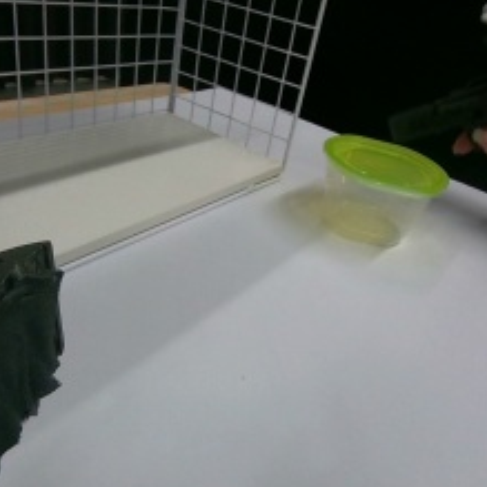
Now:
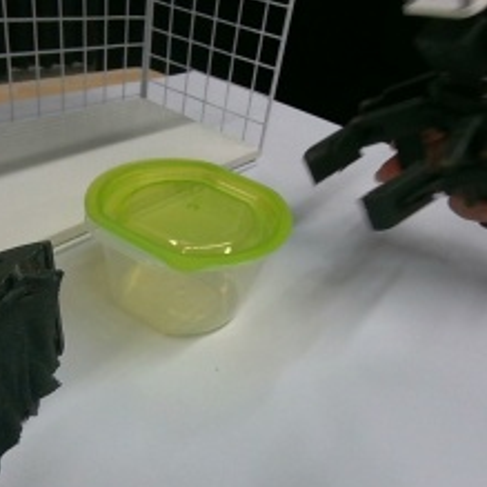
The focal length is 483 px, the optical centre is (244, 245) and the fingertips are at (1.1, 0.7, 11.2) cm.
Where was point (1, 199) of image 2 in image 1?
[36, 208]
